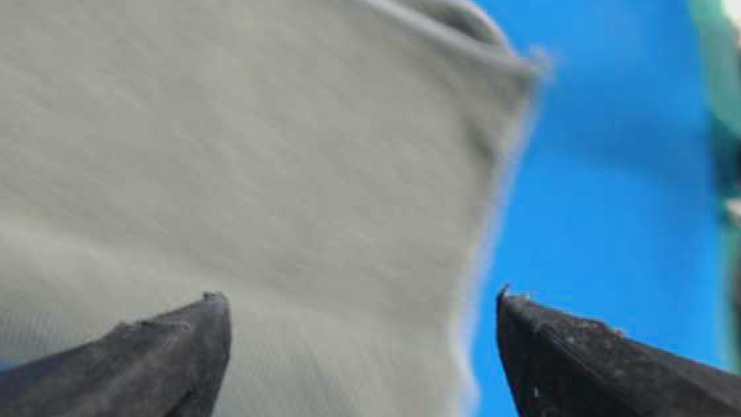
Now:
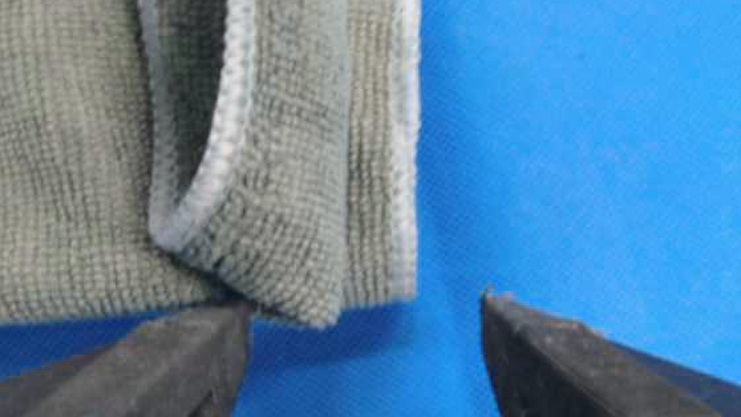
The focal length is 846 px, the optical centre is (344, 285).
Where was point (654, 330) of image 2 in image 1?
out of view
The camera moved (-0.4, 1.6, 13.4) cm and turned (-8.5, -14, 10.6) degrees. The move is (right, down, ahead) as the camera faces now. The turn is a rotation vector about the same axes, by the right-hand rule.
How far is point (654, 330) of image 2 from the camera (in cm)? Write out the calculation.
In image 1: out of view, so can't triangulate
Estimated depth ≈ 18.6 cm
